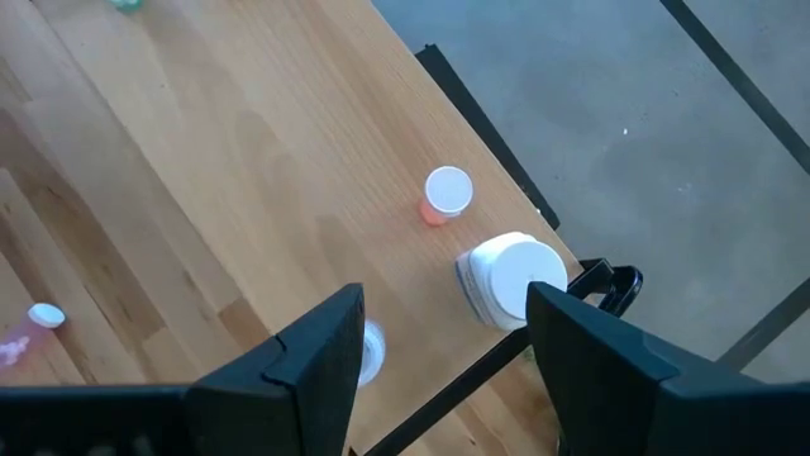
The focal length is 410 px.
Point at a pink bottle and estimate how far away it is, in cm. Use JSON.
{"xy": [446, 194], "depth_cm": 22.6}
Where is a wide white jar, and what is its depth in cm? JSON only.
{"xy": [514, 279], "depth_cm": 20.0}
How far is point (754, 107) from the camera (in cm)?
141.3
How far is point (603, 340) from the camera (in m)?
0.07
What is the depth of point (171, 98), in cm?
28.4
